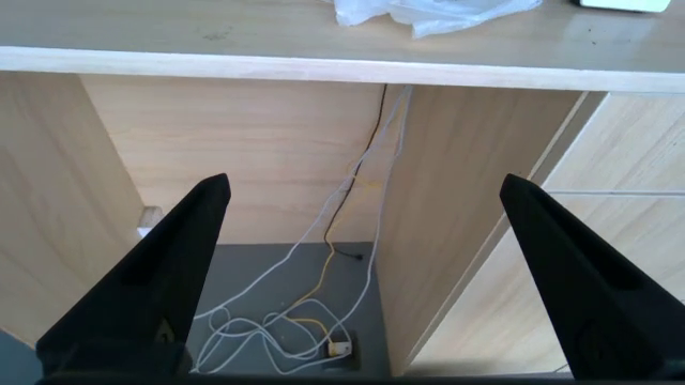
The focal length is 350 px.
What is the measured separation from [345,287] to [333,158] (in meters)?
0.443

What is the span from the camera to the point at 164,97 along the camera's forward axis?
831 millimetres

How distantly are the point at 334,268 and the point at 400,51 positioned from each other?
100.2 centimetres

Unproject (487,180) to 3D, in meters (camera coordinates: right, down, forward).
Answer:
(0.203, -0.034, 0.516)

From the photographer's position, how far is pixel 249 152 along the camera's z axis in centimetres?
96.7

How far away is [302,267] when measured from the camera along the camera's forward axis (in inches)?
48.20

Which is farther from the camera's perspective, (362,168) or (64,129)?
(362,168)

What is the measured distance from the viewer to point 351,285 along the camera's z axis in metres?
1.195

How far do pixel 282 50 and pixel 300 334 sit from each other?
965 millimetres

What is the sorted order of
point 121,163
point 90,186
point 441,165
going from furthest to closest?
point 121,163 → point 90,186 → point 441,165

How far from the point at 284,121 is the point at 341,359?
2.268ft

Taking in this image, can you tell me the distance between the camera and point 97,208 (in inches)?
33.87

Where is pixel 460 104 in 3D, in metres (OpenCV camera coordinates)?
(0.193, -0.167, 0.601)

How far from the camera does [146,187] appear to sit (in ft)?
3.409

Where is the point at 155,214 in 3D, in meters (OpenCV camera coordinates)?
(-0.571, 0.030, 1.085)

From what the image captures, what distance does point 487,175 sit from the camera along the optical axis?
51.6cm

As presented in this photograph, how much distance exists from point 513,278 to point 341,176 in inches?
23.15

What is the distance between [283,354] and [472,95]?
86.9cm

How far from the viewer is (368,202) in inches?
44.89

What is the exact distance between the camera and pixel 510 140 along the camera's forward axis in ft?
1.508

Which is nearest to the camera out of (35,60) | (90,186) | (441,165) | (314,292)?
(35,60)

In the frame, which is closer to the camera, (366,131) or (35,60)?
(35,60)

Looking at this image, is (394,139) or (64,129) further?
(394,139)
